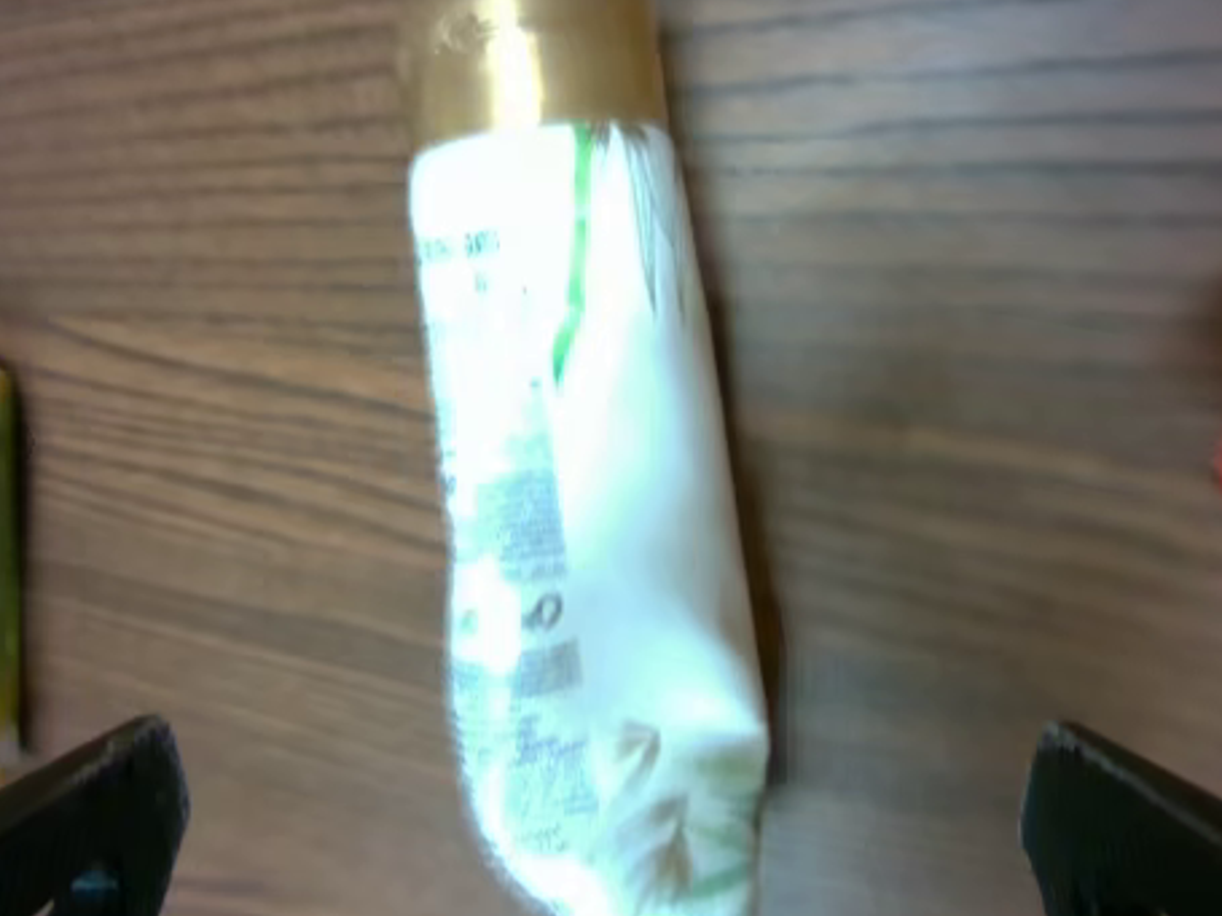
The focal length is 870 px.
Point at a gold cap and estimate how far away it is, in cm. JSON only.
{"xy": [527, 44], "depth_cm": 14.0}
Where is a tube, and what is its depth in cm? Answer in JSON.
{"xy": [611, 721], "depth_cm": 15.7}
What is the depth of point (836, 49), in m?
0.17
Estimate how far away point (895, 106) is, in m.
0.17
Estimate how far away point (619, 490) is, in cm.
15.2
